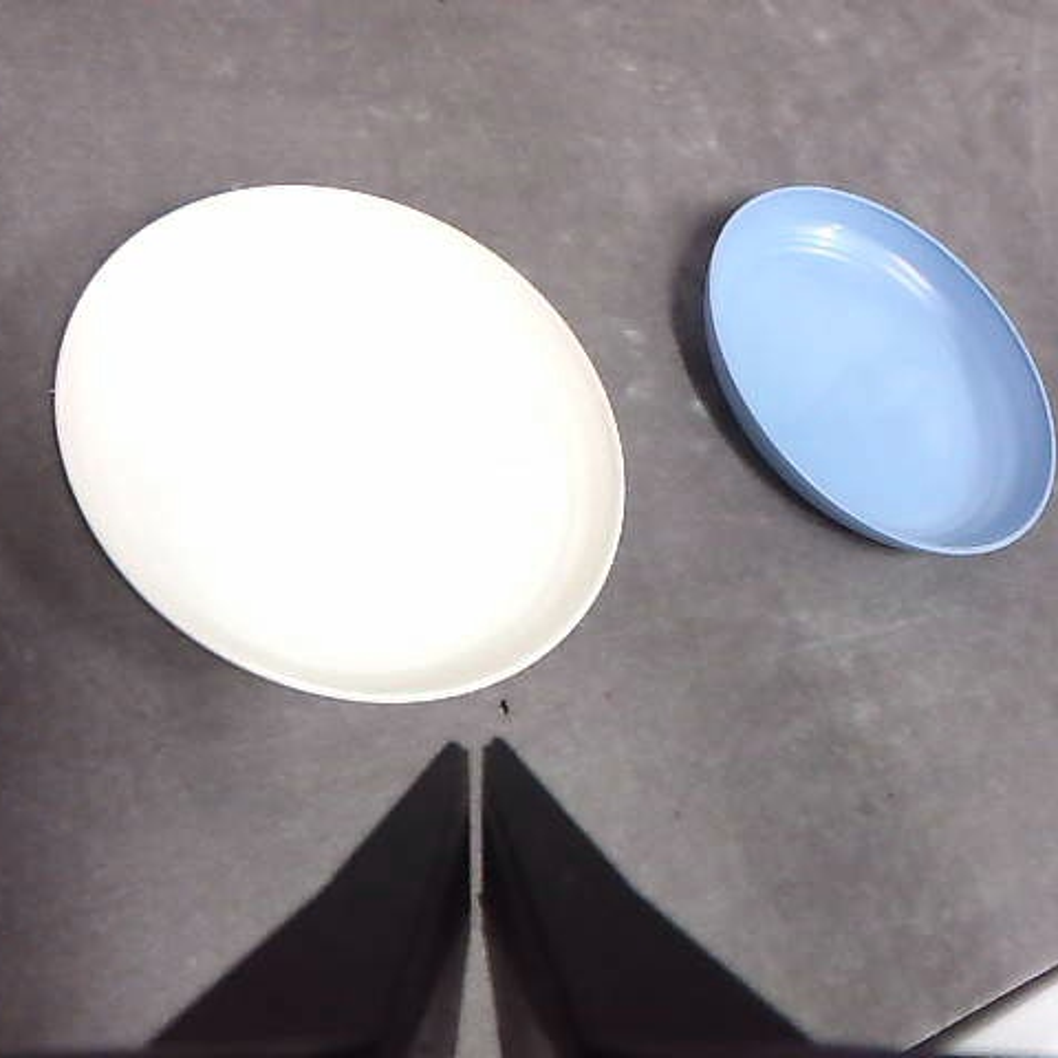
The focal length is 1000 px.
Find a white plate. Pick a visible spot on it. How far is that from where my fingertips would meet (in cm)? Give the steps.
Where the fingertips would meet: at (485, 771), depth ≈ 12.3 cm
White plate: at (336, 439), depth ≈ 37.6 cm
Forward = object depth − fingertip depth = 37.6 − 12.3 = 25.3 cm
Right of the fingertips ≈ -5.4 cm
Down from the fingertips ≈ -6.4 cm
Distance = √(forward² + right² + down²) = √(25.3² + (-5.4)² + (-6.4)²) = 26.6 cm
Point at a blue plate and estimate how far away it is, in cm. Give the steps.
Pixel: (880, 364)
Edges: (722, 222), (1028, 528)
Span in pixels = √((1028 − 722)² + (528 − 222)²) = 433 px
Physical span ≈ 20.5 cm
Depth = focal length × physical span / span in pixels = 1000 × 20.5 / 433 = 47.3 cm
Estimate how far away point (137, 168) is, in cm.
39.2
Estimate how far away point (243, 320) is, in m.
0.38
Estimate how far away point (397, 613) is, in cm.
34.9
